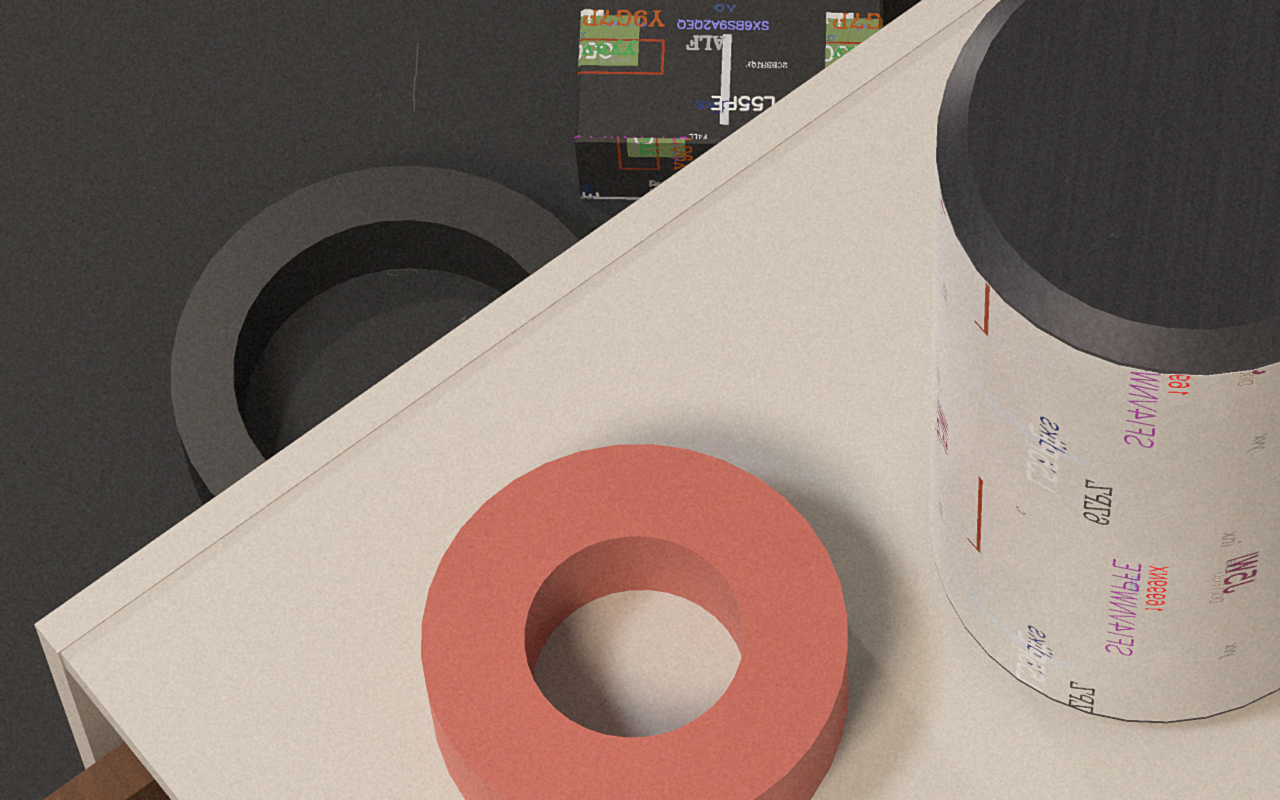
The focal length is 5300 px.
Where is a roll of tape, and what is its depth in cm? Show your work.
Position in the image: (623, 545)
Edge pixels: (422, 622), (846, 622)
Size in pixels = 846 − 422 = 424 px
True size ≈ 6.2 cm
Distance from the camera = focal length × true size ÷ size in pixels = 5300 × 6.2 ÷ 424 = 77.5 cm
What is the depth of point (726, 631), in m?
0.79
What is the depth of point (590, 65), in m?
1.25
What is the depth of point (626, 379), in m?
0.81
